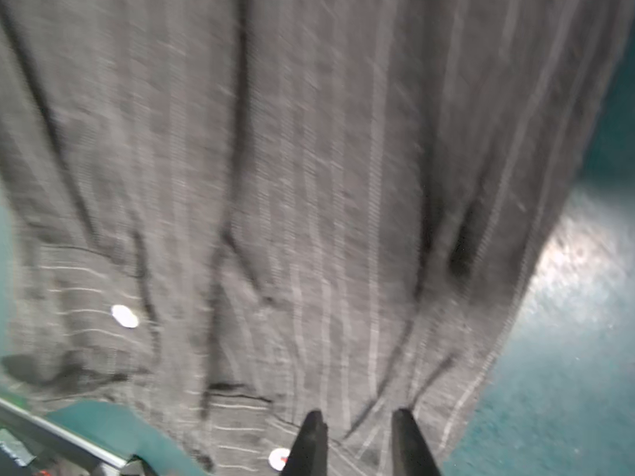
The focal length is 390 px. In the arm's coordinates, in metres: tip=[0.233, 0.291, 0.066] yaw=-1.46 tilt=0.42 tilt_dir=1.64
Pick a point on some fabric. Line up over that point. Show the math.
Fabric: pixel (283, 75)
Spot straight below the gripper: (391, 325)
Error right in the picture: about -0.032 m
Error up in the picture: about 0.071 m
Picture right, in the arm's axes = (cos(yaw), sin(yaw)) = (cos(-1.46), sin(-1.46)) = (0.111, -0.994)
Picture up, in the arm's axes = (-sin(yaw), cos(yaw)) = (0.994, 0.111)
Move = error right * picture right + error up * picture up = -0.032 * (0.111, -0.994) + 0.071 * (0.994, 0.111) = (0.067, 0.040) m
Target = tip + move = (0.233, 0.291) + (0.067, 0.040) = (0.300, 0.331) m
Length of the move = sqrt(0.067^2 + 0.040^2) = 0.078 m
Already lined up (within 0.02 m)? 0.078 >= 0.02, so no
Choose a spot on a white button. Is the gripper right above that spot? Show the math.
White button: pixel (127, 318)
Spot straight below the gripper: (391, 325)
Error right in the picture: about -0.121 m
Error up in the picture: about -0.034 m
Picture right, in the arm's axes = (cos(yaw), sin(yaw)) = (cos(-1.46), sin(-1.46)) = (0.111, -0.994)
Picture up, in the arm's axes = (-sin(yaw), cos(yaw)) = (0.994, 0.111)
Move = error right * picture right + error up * picture up = -0.121 * (0.111, -0.994) + (-0.034) * (0.994, 0.111) = (-0.047, 0.116) m
Target = tip + move = (0.233, 0.291) + (-0.047, 0.116) = (0.186, 0.407) m
Length of the move = sqrt((-0.047)^2 + 0.116^2) = 0.125 m
Lined up (within 0.02 m)? 0.125 >= 0.02, so no
